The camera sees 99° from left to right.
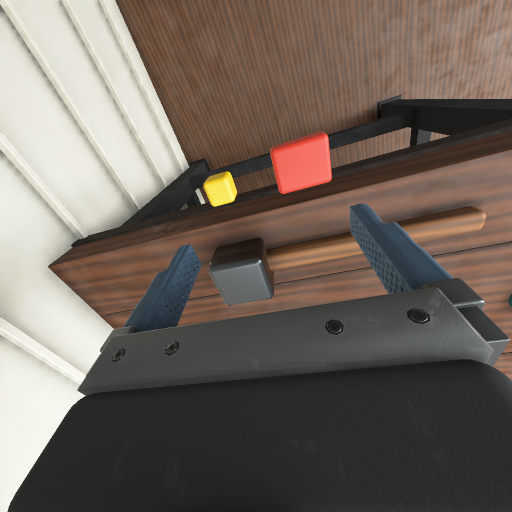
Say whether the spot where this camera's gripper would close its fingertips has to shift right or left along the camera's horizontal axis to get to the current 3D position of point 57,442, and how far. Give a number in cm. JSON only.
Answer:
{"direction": "left", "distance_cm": 5.9}

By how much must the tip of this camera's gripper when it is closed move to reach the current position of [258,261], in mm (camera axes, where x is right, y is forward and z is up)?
(-5, 114, -19)

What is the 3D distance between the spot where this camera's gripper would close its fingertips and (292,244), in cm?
16.3

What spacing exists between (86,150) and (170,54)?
579mm

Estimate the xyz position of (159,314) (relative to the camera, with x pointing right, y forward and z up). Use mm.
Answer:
(-50, 112, -30)

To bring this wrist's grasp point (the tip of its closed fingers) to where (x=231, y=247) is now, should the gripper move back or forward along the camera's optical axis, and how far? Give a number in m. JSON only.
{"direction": "forward", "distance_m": 0.153}

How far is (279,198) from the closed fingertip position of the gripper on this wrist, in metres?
0.177

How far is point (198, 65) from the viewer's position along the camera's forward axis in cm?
80.2

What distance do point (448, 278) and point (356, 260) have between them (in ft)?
0.883

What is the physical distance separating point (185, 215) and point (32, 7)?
1.807 feet

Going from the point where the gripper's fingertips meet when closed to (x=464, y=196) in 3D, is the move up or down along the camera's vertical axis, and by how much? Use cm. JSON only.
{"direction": "up", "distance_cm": 6.0}

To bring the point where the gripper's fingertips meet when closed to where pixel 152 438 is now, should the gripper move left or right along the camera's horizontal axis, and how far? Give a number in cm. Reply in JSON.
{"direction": "left", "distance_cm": 3.2}

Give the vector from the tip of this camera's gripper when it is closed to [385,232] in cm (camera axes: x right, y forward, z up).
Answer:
(5.4, -4.9, -0.1)

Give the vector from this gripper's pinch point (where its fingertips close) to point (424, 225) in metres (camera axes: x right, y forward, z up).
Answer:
(0.198, 0.112, 0.025)

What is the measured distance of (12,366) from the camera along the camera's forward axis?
305mm

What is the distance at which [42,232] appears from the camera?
0.374 metres

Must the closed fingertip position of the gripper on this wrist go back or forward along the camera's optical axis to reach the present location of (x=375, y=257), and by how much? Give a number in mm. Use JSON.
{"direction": "back", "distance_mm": 46}

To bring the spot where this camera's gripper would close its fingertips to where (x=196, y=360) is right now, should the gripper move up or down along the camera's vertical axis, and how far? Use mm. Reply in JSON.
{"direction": "down", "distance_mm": 43}

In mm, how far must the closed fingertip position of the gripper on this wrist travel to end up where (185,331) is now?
94

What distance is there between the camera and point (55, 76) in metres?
0.435
